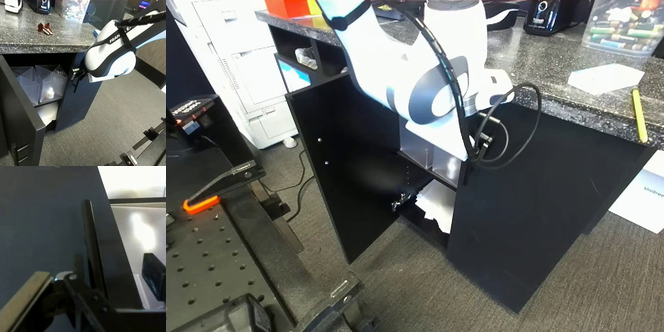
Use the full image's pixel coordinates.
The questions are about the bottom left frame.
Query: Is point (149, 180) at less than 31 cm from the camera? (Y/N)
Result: N
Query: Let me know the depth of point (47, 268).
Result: 18.9 cm
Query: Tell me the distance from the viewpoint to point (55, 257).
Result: 19.9 cm
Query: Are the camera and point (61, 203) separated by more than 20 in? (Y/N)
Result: N
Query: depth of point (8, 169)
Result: 41.2 cm
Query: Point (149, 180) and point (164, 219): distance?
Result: 31.4 cm
